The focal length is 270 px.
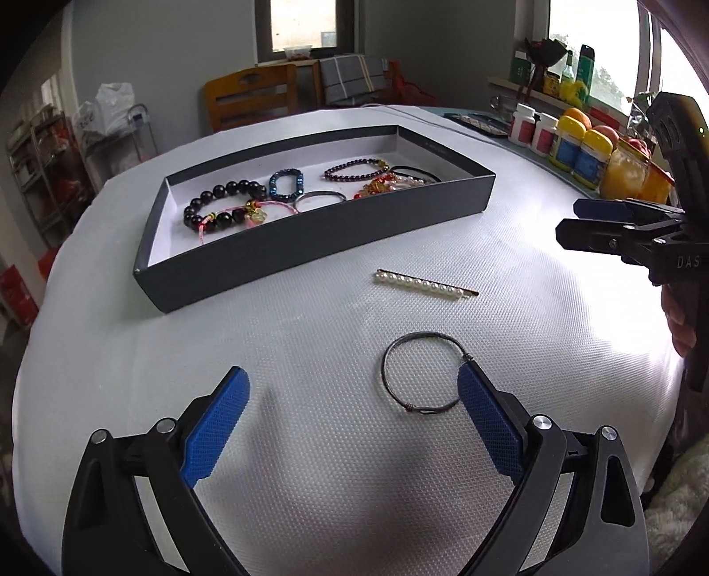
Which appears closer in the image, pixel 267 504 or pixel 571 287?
pixel 267 504

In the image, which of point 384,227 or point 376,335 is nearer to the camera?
point 376,335

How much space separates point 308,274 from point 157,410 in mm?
131

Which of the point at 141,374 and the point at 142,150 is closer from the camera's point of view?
the point at 141,374

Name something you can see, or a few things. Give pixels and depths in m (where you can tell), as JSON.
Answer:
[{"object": "pearl hairpin", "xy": [425, 284], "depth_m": 0.170}, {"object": "jewelry-filled tray", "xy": [310, 233], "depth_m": 0.171}, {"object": "wire bangle", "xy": [422, 373]}]

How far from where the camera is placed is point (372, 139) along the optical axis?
309 mm

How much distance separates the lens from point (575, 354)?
13.4 centimetres

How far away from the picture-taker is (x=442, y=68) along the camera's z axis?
95.2 cm

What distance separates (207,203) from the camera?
24.8cm

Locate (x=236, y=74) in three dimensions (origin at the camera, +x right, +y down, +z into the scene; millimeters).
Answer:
(-515, -953, 821)

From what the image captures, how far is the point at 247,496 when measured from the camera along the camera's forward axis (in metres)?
0.091

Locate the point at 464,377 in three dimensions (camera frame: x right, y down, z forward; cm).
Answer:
(4.7, 3.6, 10.6)

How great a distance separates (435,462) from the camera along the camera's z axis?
0.103m

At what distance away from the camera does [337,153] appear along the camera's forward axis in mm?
305

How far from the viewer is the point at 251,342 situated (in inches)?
5.78

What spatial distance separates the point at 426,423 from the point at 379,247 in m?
0.128

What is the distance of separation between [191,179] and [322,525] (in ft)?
1.050

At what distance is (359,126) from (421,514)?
21.15 inches
